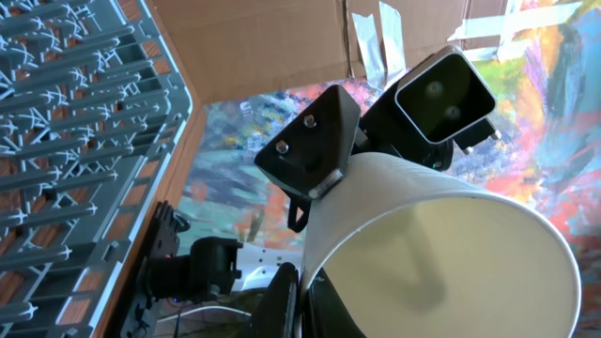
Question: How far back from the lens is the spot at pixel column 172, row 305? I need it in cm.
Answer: Somewhere near 50.0 cm.

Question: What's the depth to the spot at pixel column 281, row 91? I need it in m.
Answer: The camera is 0.933 m from the spot at pixel column 281, row 91.

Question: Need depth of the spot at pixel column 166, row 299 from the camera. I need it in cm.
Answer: Around 49.1 cm.

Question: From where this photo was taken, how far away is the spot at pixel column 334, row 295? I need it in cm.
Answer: Approximately 7.1 cm.

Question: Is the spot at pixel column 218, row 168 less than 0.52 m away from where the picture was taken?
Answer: No.

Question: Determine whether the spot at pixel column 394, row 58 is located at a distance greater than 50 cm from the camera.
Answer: Yes.

